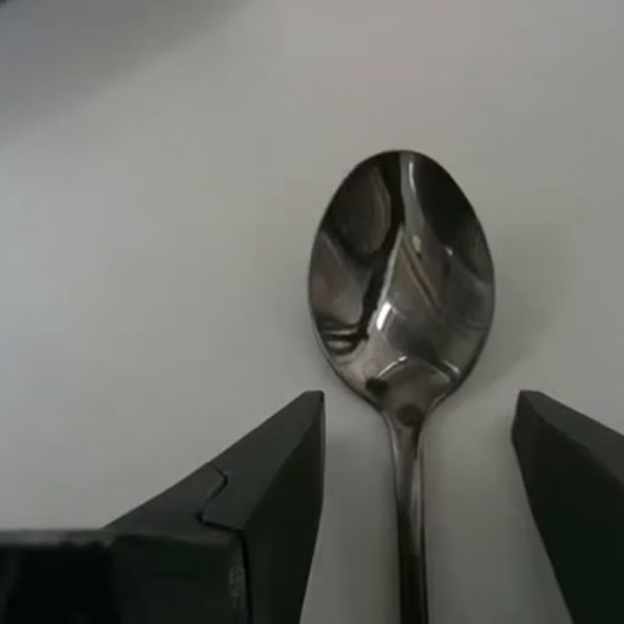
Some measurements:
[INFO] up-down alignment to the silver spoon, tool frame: Up: 28 millimetres
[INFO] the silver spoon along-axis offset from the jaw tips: 10 millimetres
